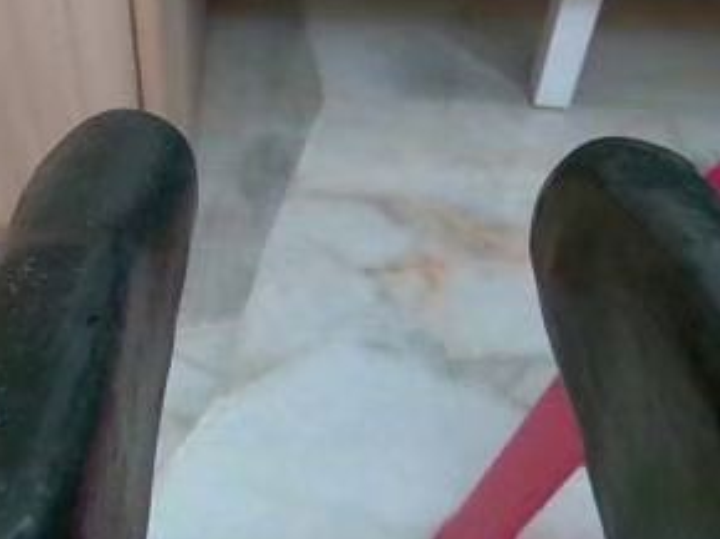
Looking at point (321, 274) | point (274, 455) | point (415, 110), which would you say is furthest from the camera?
point (415, 110)

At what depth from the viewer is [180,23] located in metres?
0.765

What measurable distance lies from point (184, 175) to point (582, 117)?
98.1 centimetres

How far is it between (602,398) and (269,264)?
79.7 centimetres

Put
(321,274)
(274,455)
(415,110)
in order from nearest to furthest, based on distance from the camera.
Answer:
(274,455)
(321,274)
(415,110)

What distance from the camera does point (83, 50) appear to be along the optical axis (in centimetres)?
64.0

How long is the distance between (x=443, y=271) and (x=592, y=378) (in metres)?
0.804

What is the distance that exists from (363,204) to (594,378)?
2.776ft

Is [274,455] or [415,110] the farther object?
[415,110]

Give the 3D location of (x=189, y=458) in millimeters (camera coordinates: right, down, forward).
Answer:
(-126, 138, 766)

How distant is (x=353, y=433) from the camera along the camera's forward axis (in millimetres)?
792

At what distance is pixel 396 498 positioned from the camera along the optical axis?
30.03 inches

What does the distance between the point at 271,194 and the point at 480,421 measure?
0.923ft

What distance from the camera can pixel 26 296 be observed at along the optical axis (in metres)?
0.068

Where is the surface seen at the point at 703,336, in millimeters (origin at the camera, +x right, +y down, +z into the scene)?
(24, 4, 73)

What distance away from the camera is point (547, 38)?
39.12 inches

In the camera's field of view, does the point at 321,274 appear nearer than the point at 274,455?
No

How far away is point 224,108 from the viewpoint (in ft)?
3.289

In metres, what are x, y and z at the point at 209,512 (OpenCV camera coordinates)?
(-0.107, 0.171, 0.741)

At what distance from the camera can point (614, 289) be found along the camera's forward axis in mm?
88

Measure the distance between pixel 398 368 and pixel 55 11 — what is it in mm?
391

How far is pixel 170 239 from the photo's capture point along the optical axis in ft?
0.304
